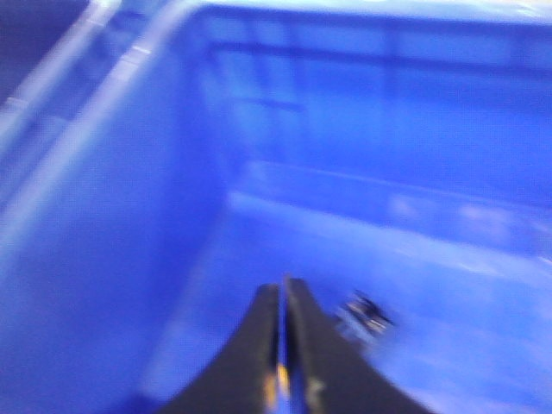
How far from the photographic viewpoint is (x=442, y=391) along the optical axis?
0.256 m

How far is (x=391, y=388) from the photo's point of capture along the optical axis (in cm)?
6.7

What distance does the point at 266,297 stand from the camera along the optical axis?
0.102 metres

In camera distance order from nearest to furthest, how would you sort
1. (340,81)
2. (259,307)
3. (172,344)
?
1. (259,307)
2. (340,81)
3. (172,344)

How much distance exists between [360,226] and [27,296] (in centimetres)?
22.3

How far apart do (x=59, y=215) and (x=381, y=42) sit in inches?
7.60

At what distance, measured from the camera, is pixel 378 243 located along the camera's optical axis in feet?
1.036

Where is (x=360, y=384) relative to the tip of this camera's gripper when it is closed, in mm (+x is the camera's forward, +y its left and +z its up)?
(-49, -12, 2)

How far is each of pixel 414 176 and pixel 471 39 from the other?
120 mm

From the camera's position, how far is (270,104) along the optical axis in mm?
314

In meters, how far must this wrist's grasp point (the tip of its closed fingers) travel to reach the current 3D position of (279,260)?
0.206

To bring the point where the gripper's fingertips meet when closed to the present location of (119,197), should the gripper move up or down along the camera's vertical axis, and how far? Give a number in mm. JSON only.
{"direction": "up", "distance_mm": 32}

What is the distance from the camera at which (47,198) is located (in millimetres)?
191

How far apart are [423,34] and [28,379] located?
0.261 metres

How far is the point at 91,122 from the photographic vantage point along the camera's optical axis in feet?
0.699

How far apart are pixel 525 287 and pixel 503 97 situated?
12.7 centimetres

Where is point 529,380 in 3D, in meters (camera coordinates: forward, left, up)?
(0.251, -0.147, -0.108)

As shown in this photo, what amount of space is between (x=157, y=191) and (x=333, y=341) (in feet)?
0.663

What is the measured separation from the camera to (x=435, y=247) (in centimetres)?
30.6

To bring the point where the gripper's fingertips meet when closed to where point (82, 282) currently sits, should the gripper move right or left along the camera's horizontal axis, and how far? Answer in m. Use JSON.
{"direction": "left", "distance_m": 0.101}

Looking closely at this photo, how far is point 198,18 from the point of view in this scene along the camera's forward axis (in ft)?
0.874

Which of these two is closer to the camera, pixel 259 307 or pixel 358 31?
pixel 259 307

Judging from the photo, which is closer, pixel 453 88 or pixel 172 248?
pixel 453 88

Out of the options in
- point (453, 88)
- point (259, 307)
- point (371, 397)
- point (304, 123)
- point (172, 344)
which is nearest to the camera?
point (371, 397)

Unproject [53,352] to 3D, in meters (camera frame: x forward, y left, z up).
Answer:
(0.206, 0.109, -0.074)

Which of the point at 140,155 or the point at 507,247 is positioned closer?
the point at 140,155

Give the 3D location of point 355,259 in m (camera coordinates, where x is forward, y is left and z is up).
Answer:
(0.312, -0.056, -0.045)
